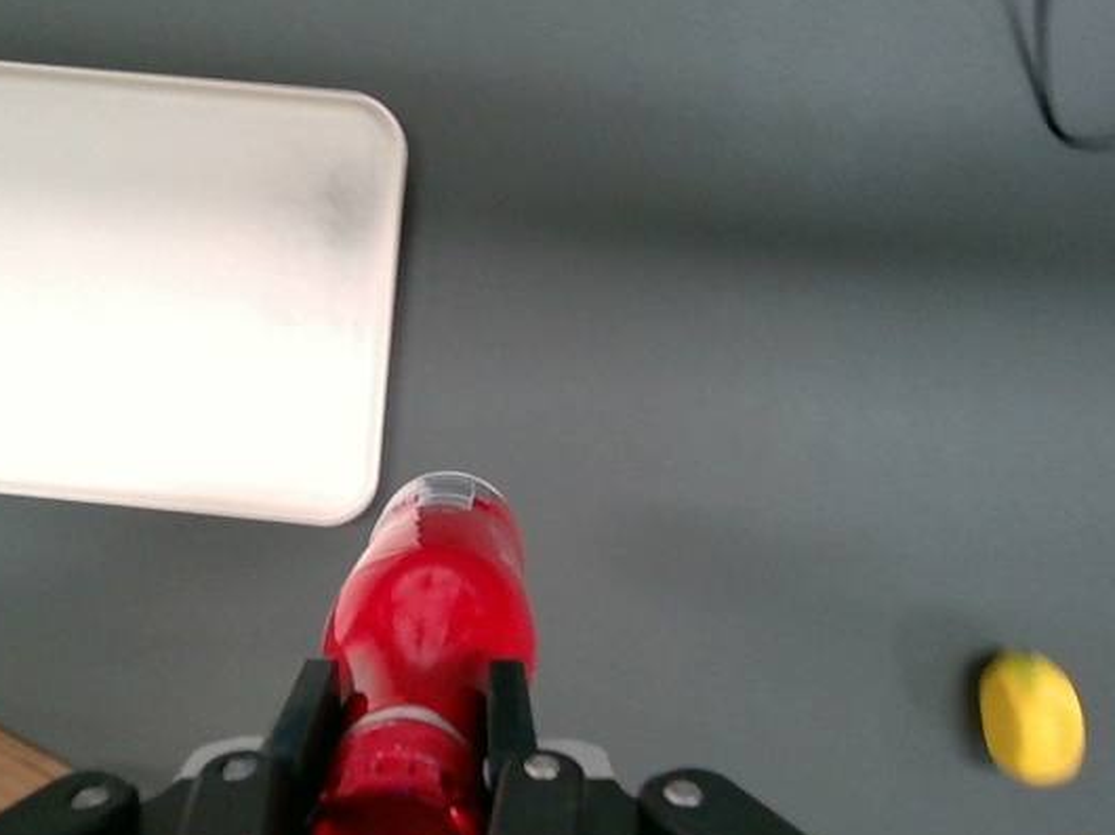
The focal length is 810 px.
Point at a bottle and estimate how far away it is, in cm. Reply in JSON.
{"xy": [421, 638], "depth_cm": 15.6}
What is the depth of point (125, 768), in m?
0.543
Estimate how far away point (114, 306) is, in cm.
51.2
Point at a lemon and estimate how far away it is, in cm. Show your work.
Position in the image: (1031, 718)
Endpoints: (1021, 653), (1043, 788)
Apparent span = √((1043 - 1021)² + (788 - 653)²) = 137 px
Actual span ≈ 8.5 cm
Depth = focal length × actual span / apparent span = 810 × 8.5 / 137 = 50.3 cm
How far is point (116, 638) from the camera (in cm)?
53.4
